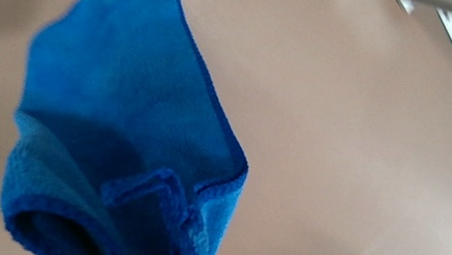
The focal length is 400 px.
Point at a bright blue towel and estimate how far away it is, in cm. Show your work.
Pixel: (100, 189)
Opposite edges: (1, 200), (221, 110)
Apparent span = √((221 − 1)² + (200 − 110)²) = 238 px
True span ≈ 9.3 cm
Distance = focal length × true span / apparent span = 400 × 9.3 / 238 = 15.6 cm
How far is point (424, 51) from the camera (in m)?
0.616
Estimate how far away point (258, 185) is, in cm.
60.9
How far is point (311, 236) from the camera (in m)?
0.744
